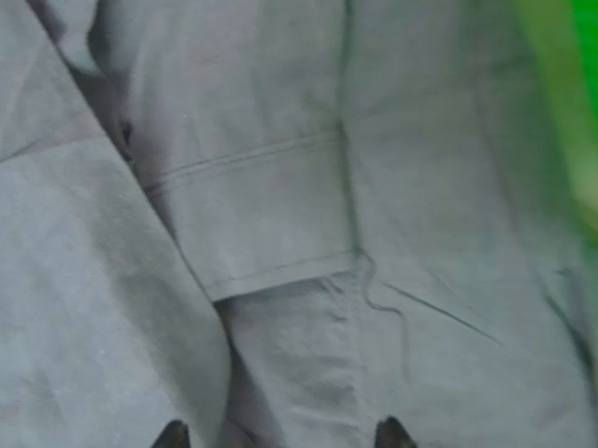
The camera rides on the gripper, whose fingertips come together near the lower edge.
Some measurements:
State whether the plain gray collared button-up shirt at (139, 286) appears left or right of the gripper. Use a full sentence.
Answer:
From the hand's current position, the plain gray collared button-up shirt at (139, 286) is to the left.
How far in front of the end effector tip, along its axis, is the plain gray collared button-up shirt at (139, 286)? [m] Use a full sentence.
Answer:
The axial distance from the jaws to the plain gray collared button-up shirt at (139, 286) is 0.079 m.
